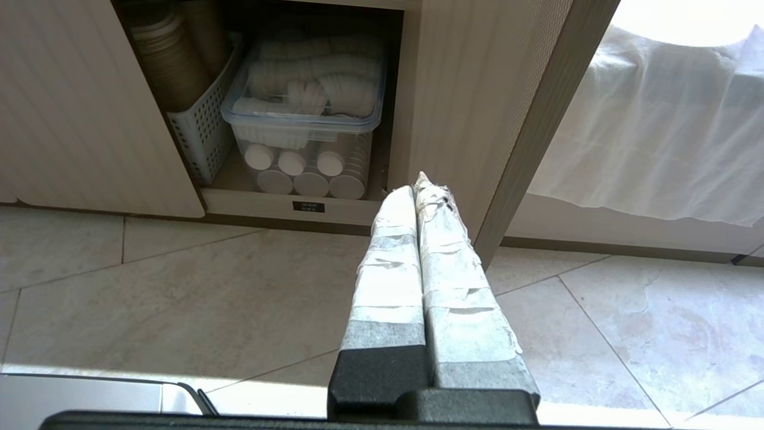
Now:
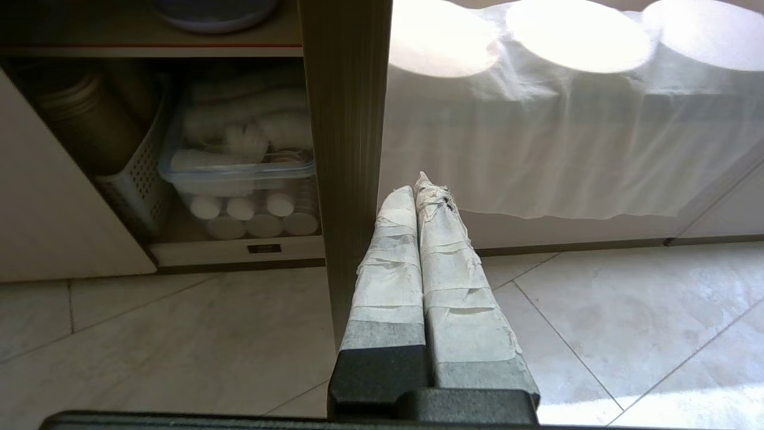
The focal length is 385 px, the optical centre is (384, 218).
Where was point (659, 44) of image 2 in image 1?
[755, 26]
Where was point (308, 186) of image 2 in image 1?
[360, 146]
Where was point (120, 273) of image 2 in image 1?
[171, 213]
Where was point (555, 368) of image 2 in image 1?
[596, 370]
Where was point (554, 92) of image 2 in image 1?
[630, 63]
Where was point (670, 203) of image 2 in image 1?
[747, 209]
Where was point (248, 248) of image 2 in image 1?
[293, 204]
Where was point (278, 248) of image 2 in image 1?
[322, 208]
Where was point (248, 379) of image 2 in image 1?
[277, 330]
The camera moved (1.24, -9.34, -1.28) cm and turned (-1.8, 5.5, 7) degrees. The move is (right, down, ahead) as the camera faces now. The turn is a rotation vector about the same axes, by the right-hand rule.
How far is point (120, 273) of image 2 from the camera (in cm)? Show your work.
Match in image 1: (171, 213)
Lens distortion: small
With the camera's turn undone = (171, 213) rotated by (1.8, -5.5, -7) degrees = (120, 230)
Disparity in y = 230 - 273 = -43 px
Pixels from centre = 230 - 218 = 12 px
Depth = (focal length × move down - pixels from centre × move ahead) / disparity = (385 × (-9.34) - 12 × (-1.28)) / (-43) = (-3595.9 - (-15.36)) / (-43) = -3580.54 / (-43) = 83.3 cm
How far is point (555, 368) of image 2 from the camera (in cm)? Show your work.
Match in image 1: (596, 370)
Lens distortion: small
With the camera's turn undone = (596, 370) rotated by (1.8, -5.5, -7) degrees = (563, 326)
Disparity in y = 326 - 368 = -42 px
Pixels from centre = 326 - 218 = 108 px
Depth = (focal length × move down - pixels from centre × move ahead) / disparity = (385 × (-9.34) - 108 × (-1.28)) / (-42) = (-3595.9 - (-138.24)) / (-42) = -3457.66 / (-42) = 82.3 cm
